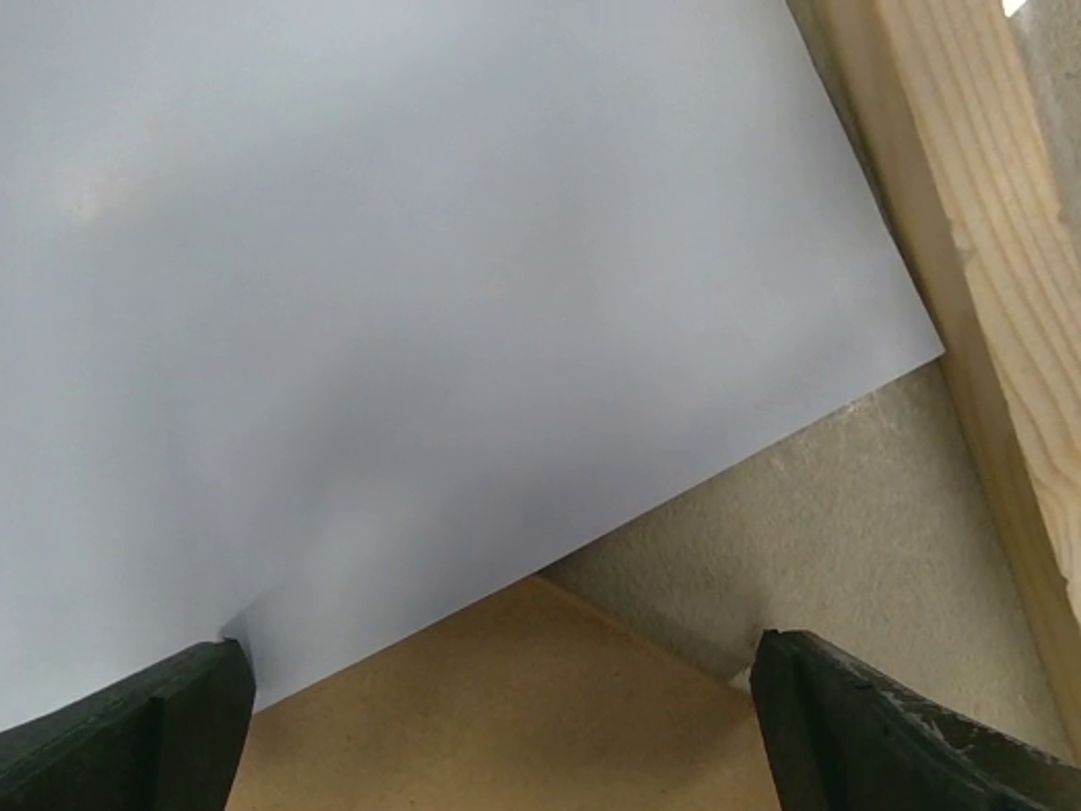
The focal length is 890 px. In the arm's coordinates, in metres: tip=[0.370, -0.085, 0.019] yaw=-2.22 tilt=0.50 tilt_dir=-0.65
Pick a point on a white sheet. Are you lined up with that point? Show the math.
White sheet: at (207, 308)
Where the gripper would land: (506, 640)
Error right in the picture ≈ -0.044 m
Error up in the picture ≈ 0.057 m
Picture right, in the arm's axes = (cos(yaw), sin(yaw)) = (cos(-2.22), sin(-2.22)) = (-0.605, -0.797)
Picture up, in the arm's axes = (-sin(yaw), cos(yaw)) = (0.797, -0.605)
Move = error right · picture right + error up · picture up = -0.044 · (-0.605, -0.797) + 0.057 · (0.797, -0.605) = (0.072, 0.001) m
Goal = tip + move = (0.370, -0.085) + (0.072, 0.001) = (0.442, -0.084) m
Distance to move = √(0.072² + 0.001²) = 0.072 m
Lined up (within 0.02 m)? 0.072 ≥ 0.02, so no
